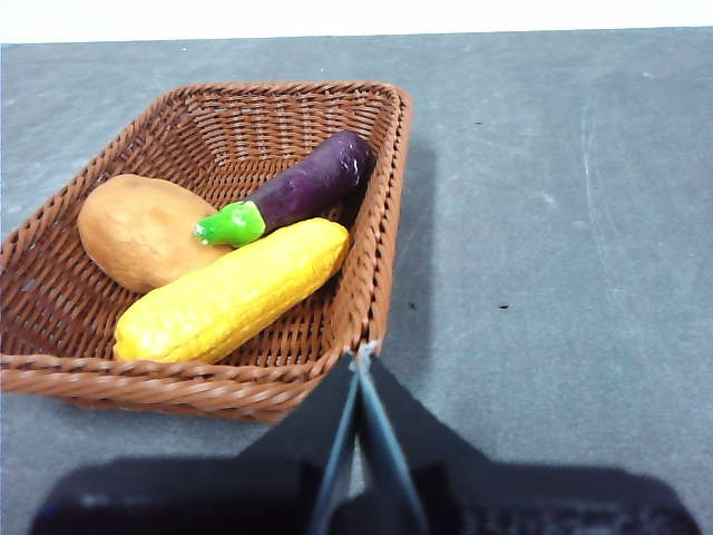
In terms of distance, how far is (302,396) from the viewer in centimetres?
17.4

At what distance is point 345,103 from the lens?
0.380 m

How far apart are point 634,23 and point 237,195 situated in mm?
573

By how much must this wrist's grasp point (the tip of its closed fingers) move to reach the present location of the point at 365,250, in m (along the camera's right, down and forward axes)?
(0.000, -0.033, 0.093)

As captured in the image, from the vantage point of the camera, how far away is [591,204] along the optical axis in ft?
1.169

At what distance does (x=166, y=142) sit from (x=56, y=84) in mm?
333

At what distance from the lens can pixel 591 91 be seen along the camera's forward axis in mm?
497

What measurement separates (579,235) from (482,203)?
0.229ft

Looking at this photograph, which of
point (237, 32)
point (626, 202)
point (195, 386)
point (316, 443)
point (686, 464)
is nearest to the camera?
point (316, 443)

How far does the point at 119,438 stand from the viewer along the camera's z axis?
0.234m

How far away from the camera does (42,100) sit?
1.795ft

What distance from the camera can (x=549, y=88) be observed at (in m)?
0.507

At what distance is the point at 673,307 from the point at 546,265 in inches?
2.77

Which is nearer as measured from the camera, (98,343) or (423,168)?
(98,343)

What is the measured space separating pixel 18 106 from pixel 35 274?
0.397 metres

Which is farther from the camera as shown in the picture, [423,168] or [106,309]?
[423,168]

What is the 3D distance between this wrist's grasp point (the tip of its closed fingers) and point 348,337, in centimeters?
5.4

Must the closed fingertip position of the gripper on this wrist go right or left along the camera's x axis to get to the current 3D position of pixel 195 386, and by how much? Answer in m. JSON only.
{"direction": "left", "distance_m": 0.059}

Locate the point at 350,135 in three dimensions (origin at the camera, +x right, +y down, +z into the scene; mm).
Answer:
(-10, -88, 339)

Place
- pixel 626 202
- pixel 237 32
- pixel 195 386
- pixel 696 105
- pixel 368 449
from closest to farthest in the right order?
1. pixel 368 449
2. pixel 195 386
3. pixel 626 202
4. pixel 696 105
5. pixel 237 32

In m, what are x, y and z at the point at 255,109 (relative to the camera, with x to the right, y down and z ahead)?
(-0.085, -0.121, 0.391)

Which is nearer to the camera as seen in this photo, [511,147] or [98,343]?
[98,343]

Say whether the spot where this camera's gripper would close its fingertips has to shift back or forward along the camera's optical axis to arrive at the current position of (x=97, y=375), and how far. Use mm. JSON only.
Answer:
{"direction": "forward", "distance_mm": 47}

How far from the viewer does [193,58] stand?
24.92 inches

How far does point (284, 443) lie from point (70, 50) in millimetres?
780

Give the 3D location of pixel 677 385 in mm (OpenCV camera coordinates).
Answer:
(150, 57, 242)

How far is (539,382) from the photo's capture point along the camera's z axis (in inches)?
9.74
